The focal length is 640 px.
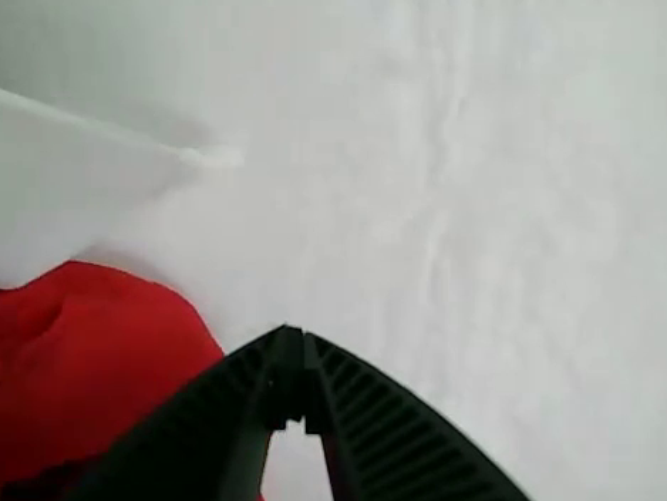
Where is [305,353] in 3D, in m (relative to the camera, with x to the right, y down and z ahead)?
(-0.005, 0.019, 0.121)

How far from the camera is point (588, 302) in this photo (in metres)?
0.187

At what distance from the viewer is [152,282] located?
0.191 meters

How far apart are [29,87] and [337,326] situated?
0.110 m

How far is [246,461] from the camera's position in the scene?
10.1cm

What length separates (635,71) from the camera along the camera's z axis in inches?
6.60

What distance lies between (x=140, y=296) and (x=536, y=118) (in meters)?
0.121

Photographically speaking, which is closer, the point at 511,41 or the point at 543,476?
the point at 511,41

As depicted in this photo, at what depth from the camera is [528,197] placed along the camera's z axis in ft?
0.588

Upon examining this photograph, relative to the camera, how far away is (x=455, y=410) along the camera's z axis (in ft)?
0.662

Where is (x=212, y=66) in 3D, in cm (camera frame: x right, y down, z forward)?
(-3.3, -5.0, 17.4)

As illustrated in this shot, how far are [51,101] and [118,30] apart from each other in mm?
28

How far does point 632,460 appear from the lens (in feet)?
0.663

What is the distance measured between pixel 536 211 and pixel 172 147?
0.341 feet

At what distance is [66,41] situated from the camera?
174 millimetres

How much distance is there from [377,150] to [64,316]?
0.320ft

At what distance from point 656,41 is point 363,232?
0.091 metres

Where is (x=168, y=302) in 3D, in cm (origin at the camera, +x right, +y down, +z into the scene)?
(-4.8, 1.5, 18.6)

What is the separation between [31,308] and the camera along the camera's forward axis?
178mm
